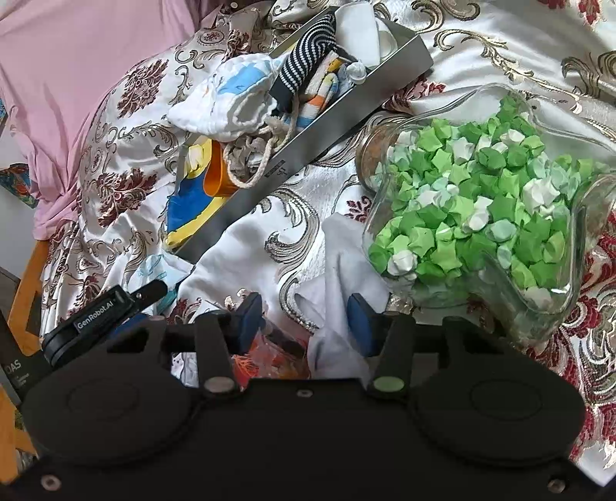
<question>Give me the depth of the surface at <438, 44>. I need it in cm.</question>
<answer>The depth is 22.9 centimetres.</answer>
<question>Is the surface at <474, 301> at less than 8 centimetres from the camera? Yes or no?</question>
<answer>No.</answer>
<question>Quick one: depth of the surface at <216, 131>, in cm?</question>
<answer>Somewhere near 24.7 centimetres.</answer>
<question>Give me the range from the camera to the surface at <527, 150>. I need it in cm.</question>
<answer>It's 11.9 centimetres away.</answer>
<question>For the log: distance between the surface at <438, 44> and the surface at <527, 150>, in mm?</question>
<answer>Roughly 194 millimetres in a straight line.</answer>
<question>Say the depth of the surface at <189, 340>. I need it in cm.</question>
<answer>It's 8.4 centimetres away.</answer>
